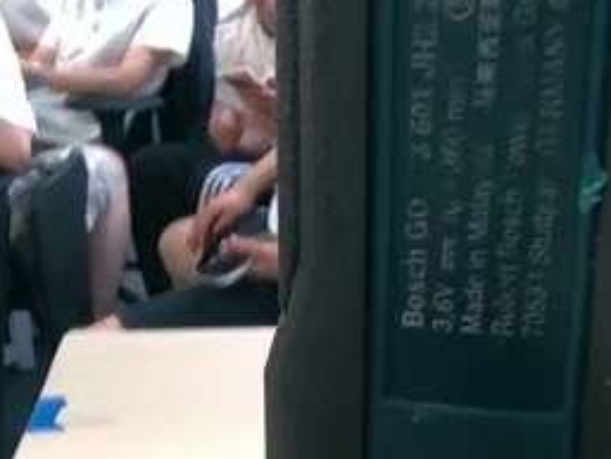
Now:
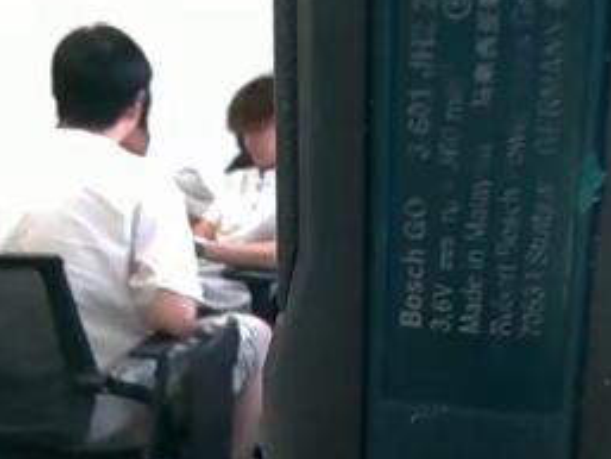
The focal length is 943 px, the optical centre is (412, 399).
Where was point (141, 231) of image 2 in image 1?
out of view
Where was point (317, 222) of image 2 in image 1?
on the gripper
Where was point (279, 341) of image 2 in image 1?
on the gripper
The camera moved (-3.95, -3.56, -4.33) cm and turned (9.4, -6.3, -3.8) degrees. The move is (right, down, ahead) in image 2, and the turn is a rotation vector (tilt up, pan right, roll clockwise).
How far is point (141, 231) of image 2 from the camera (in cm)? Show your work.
Same point in image 1: out of view, so can't triangulate
Depth by eye ≈ 151.8 cm
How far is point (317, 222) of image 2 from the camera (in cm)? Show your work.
Same point in image 1: it moves with the camera, so can't triangulate
Depth by eye ≈ 6.6 cm
